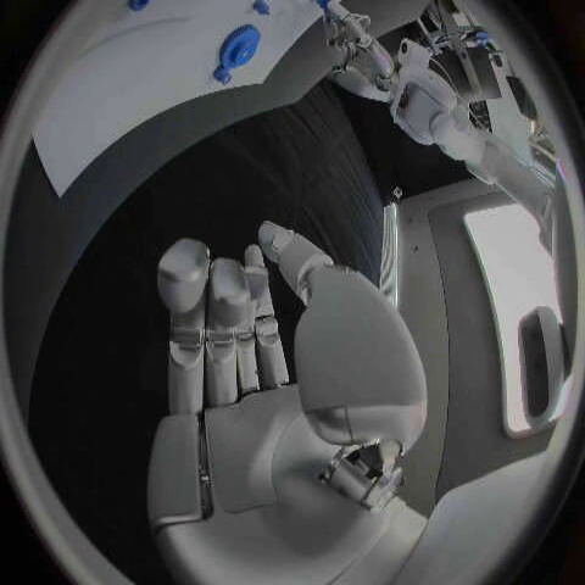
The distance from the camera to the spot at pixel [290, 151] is 91 centimetres.
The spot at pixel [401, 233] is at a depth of 205 centimetres.
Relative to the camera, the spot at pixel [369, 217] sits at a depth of 184 centimetres.
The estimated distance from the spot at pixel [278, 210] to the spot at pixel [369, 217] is 154 centimetres.
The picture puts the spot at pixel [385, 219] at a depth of 236 centimetres.
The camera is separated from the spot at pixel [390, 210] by 233 centimetres.
